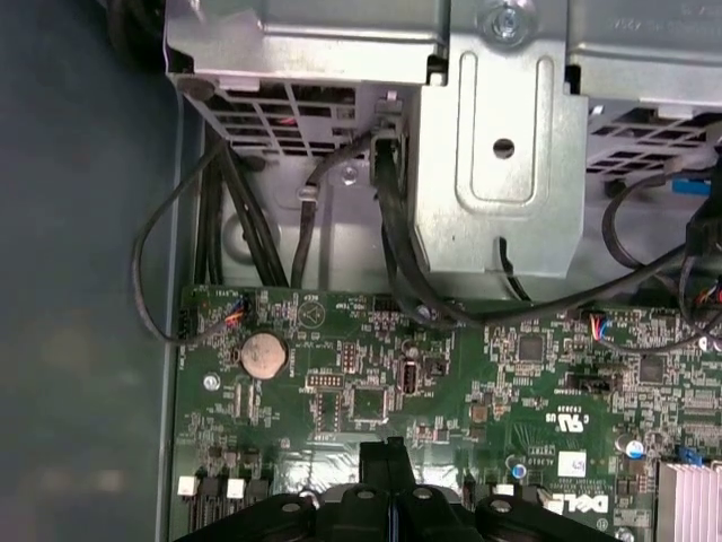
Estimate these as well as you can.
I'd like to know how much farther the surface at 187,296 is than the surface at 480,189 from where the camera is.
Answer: Looks like 7.8 cm.
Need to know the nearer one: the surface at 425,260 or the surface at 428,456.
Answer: That would be the surface at 425,260.
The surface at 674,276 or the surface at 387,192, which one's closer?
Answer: The surface at 387,192 is the nearer one.
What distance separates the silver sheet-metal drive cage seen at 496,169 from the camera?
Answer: Close to 12.6 cm.
